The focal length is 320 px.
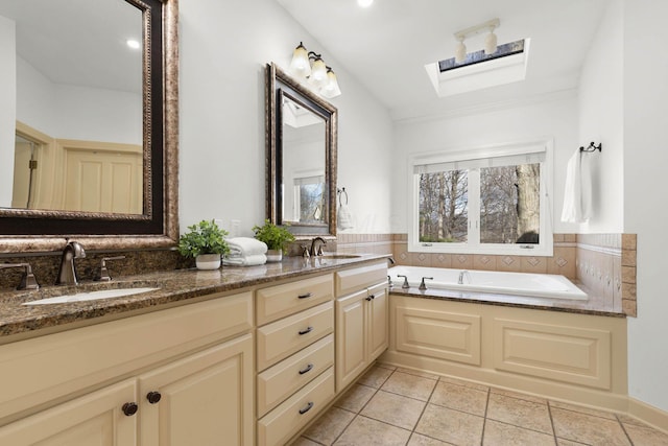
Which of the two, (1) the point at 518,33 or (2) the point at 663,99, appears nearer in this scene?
(2) the point at 663,99

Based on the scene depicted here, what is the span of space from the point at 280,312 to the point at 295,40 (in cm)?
199

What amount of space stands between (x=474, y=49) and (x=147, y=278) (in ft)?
9.64

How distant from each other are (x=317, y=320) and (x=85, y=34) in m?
1.55

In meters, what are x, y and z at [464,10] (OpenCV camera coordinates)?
(0.92, -1.48, 2.22)

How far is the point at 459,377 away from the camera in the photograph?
228 cm

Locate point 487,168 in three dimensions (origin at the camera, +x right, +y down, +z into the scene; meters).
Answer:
(1.76, -0.62, 3.64)

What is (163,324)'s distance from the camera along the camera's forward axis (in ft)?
3.01

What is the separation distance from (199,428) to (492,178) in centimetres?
363

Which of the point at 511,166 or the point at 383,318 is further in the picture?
the point at 511,166

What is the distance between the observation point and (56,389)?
71cm

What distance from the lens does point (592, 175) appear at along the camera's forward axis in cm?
251

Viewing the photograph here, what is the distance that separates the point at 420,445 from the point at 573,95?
3479mm

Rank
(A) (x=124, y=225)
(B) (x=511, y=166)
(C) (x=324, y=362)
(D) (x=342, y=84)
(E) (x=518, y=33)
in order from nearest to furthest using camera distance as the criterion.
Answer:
(A) (x=124, y=225)
(C) (x=324, y=362)
(E) (x=518, y=33)
(D) (x=342, y=84)
(B) (x=511, y=166)

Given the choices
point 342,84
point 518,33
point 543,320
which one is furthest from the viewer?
point 342,84

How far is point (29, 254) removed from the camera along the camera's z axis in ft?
3.45

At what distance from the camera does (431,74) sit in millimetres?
3199

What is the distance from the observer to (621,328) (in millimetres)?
1868

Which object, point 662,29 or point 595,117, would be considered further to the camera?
point 595,117

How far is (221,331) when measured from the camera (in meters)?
1.10

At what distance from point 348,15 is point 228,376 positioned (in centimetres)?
239

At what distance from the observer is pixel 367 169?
341cm

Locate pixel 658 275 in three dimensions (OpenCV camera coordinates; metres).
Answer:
(1.79, 0.29, 1.76)
